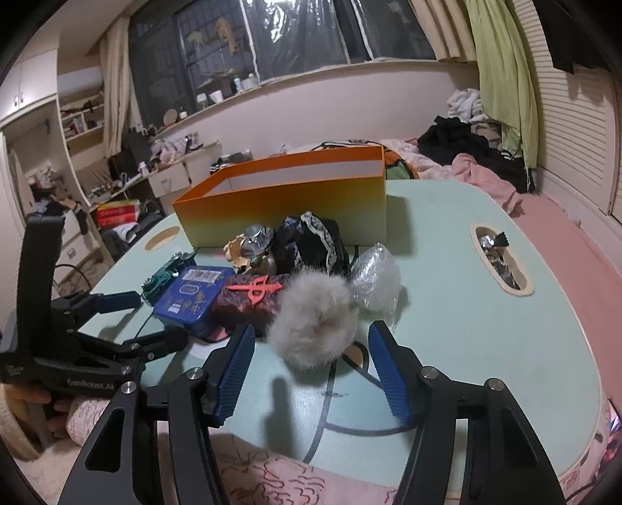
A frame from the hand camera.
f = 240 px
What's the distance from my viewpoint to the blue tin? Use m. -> 0.168 meters
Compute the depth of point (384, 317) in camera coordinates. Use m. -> 0.148 meters
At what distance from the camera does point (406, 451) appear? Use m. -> 0.080 meters
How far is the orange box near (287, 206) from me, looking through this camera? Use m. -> 0.209 meters
